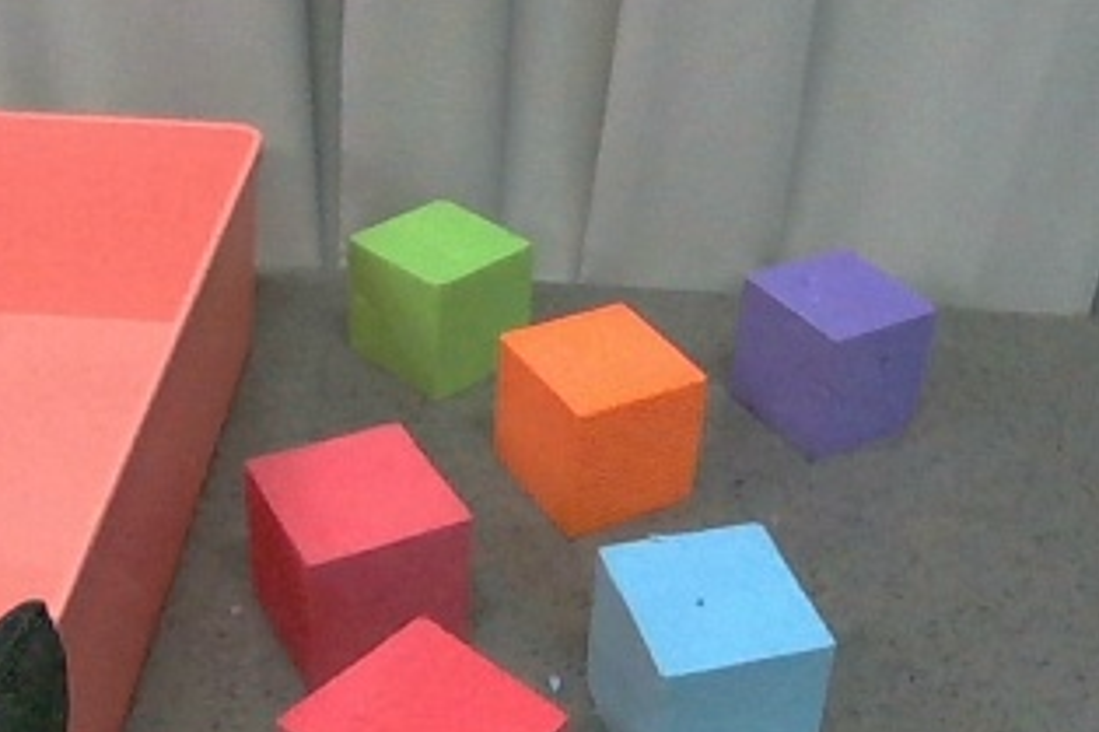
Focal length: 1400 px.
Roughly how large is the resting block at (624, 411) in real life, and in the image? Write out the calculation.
Actual span: about 8.8 cm
Opposite edges: (499, 443), (703, 392)
Span in pixels = sqrt((703 - 499)^2 + (443 - 392)^2) = 210 px
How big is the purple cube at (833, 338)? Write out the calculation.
Actual span: about 9.4 cm
Opposite edges: (817, 458), (846, 253)
Span in pixels = sqrt((846 - 817)^2 + (458 - 253)^2) = 207 px
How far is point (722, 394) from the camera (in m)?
0.65
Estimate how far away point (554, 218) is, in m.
0.72
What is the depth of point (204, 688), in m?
0.48
